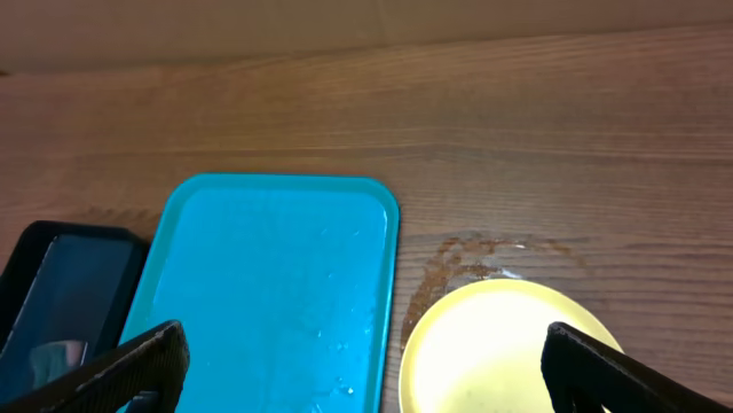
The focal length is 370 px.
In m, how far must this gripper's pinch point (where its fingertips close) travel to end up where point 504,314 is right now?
0.28

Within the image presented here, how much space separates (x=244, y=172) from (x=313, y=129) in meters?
0.11

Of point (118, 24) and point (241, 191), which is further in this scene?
point (118, 24)

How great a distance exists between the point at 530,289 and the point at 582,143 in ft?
0.58

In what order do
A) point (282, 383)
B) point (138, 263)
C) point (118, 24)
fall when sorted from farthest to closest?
point (118, 24) > point (138, 263) > point (282, 383)

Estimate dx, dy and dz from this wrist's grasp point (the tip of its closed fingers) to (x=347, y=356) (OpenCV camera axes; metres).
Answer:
(-0.015, 0.115, 0.273)

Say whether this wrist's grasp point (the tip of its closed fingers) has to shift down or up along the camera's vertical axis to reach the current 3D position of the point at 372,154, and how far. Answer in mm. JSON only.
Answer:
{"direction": "up", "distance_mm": 96}

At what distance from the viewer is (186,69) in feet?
1.95

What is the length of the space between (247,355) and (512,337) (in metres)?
0.27

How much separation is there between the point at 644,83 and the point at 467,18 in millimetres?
210

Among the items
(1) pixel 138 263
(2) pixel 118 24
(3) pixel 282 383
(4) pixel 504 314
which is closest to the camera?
(4) pixel 504 314

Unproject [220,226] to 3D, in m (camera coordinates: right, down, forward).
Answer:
(-0.177, 0.027, 0.461)

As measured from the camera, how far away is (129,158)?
547mm

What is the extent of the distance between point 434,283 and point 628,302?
0.563 ft

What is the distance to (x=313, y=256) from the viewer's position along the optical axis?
41.6 centimetres

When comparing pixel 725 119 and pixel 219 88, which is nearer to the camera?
pixel 725 119

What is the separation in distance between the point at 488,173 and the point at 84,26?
0.64m

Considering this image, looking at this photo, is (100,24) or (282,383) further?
(100,24)

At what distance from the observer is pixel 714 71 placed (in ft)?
1.28

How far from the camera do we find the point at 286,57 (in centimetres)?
54.9

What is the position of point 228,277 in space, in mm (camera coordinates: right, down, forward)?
(-157, 84, 432)

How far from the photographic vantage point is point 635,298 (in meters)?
0.33

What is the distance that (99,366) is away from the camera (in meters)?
0.07

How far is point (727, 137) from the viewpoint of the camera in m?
0.36

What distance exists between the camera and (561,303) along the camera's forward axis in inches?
12.53

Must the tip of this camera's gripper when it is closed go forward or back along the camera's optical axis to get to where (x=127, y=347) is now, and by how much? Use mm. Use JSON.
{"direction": "back", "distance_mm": 19}

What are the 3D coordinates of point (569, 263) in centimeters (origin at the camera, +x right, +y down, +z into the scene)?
(19.8, 5.6, 35.3)
